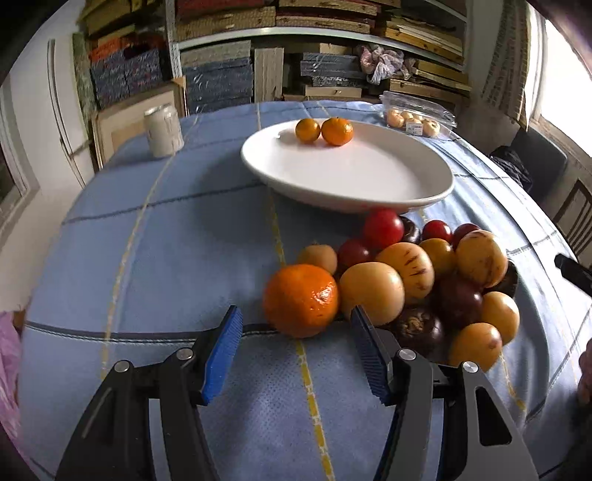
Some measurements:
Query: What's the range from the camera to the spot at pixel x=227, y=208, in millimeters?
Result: 225
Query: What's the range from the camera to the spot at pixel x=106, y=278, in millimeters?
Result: 162
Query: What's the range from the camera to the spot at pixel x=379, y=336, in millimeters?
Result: 88
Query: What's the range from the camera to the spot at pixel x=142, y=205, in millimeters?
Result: 232
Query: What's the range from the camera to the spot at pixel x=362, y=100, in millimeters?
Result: 1130
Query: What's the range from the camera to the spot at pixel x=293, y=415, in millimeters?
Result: 108
